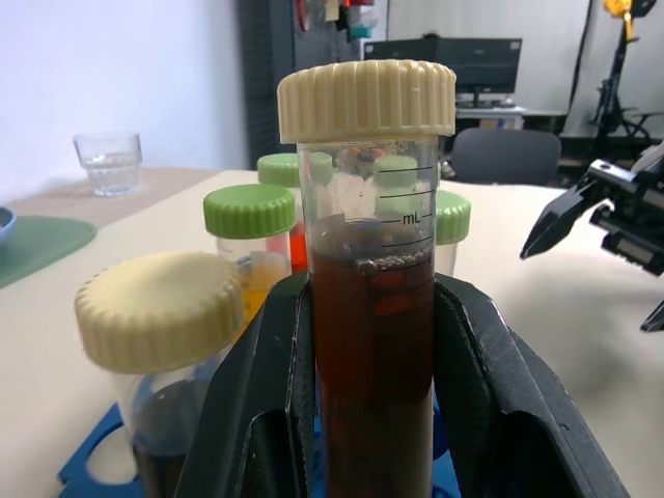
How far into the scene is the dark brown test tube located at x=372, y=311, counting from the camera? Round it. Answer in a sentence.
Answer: It's 8 cm away.
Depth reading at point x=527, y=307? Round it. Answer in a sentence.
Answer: Its depth is about 30 cm.
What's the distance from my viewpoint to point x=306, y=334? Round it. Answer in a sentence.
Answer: That's 8 cm.
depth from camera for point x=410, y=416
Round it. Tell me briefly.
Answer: 8 cm.
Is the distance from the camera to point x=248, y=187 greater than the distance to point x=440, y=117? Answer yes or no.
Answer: yes
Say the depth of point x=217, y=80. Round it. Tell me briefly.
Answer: Close to 97 cm.
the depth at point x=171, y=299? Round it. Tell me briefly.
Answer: Somewhere near 9 cm.
